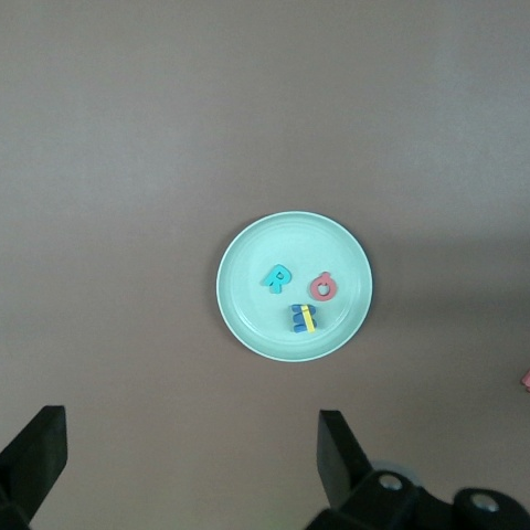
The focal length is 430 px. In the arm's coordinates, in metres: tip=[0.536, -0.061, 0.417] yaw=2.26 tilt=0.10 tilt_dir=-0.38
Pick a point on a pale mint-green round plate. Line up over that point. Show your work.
Pale mint-green round plate: at (303, 242)
Going straight down, the gripper lands at: (240, 272)
Gap right in the image ≈ 0.082 m
Gap up in the image ≈ 0.040 m
Image right, in the arm's axes = (cos(yaw), sin(yaw)) = (cos(2.26), sin(2.26)) = (-0.636, 0.772)
Image up, in the arm's axes = (-sin(yaw), cos(yaw)) = (-0.772, -0.636)
Move = gap right × image right + gap up × image up = 0.082 × (-0.636, 0.772) + 0.040 × (-0.772, -0.636) = (-0.083, 0.038) m
Target = tip + move = (0.536, -0.061) + (-0.083, 0.038) = (0.453, -0.023) m
Distance to move = √((-0.083)² + 0.038²) = 0.091 m
Lined up before moving (within 0.02 m)? 0.091 ≥ 0.02, so no
